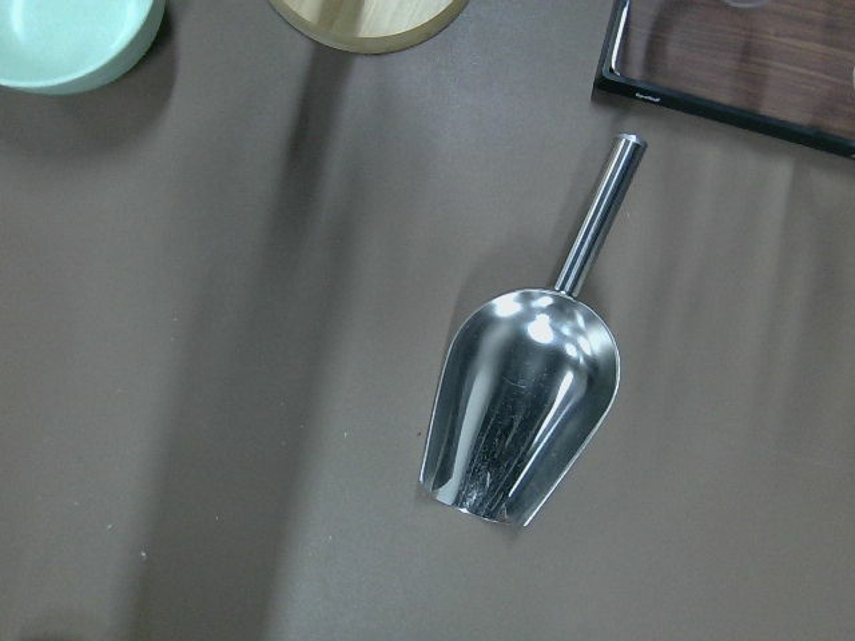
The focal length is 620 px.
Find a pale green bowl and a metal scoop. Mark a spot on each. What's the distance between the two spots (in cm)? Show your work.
Pale green bowl: pixel (60, 46), depth ≈ 36.7 cm
Metal scoop: pixel (527, 390), depth ≈ 36.2 cm
Gap in the image plane ≈ 34.5 cm
Depth gap = 36.7 - 36.2 = 0.5 cm
Total distance = √(gap in the image plane² + depth gap²) = √(34.5² + 0.5²) = 34.5 cm
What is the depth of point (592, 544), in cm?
38.7
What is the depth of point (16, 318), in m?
0.373
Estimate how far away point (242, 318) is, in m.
0.380
